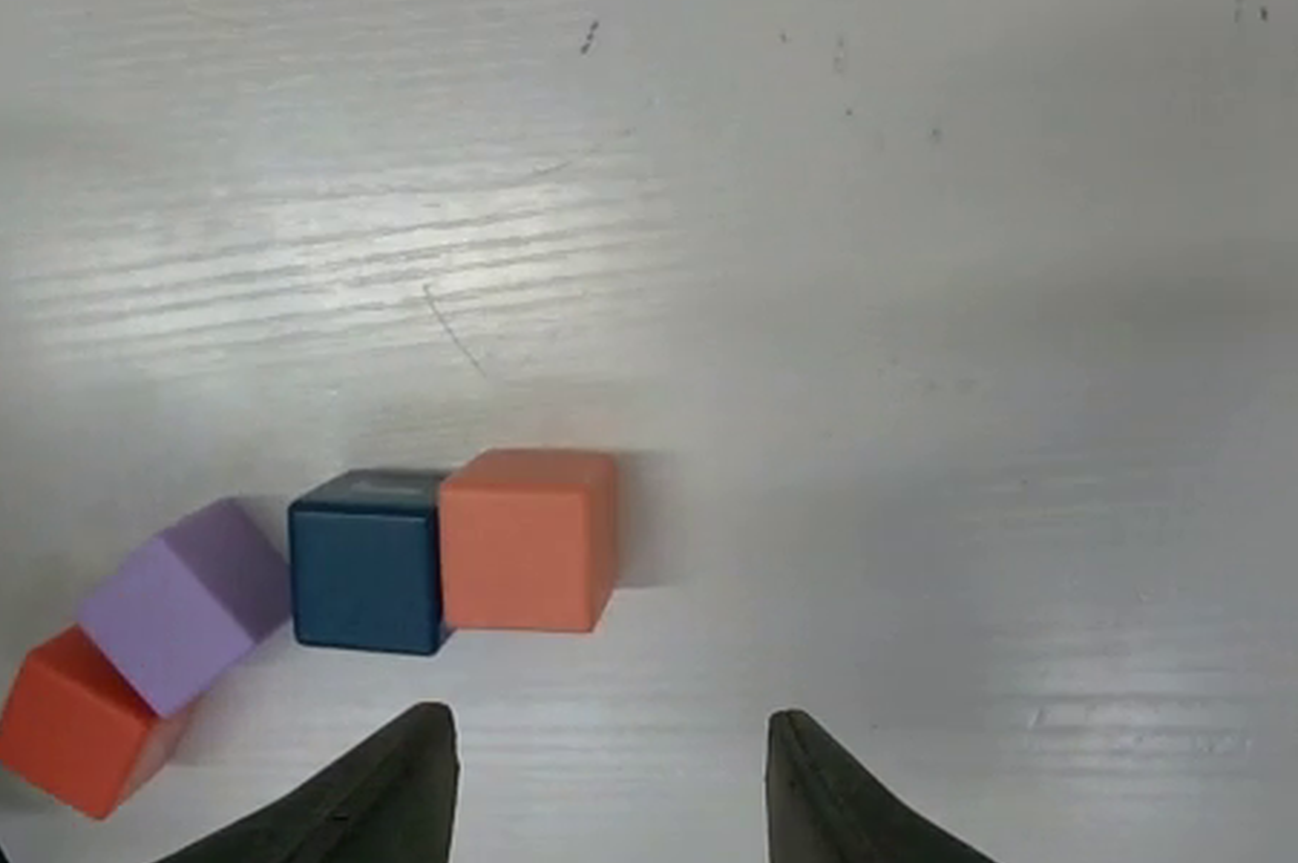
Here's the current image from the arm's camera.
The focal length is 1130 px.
Which should a helper touch first if told to work through the objects from left to right in this photo, the orange block at (79, 734) or the dark blue wood cube at (366, 527)?
the orange block

If someone blew on the dark blue wood cube at (366, 527) from the side facing the middle of the photo, which way would it drift in the image, right or left?
left

Scanning the photo bottom row first and moving up, which gets encountered later, the orange block at (79, 734) or the purple block at (200, 596)?
the purple block

To find the orange block at (79, 734) in a copy of this photo rotated 180 degrees, should you look on the left or right?
right

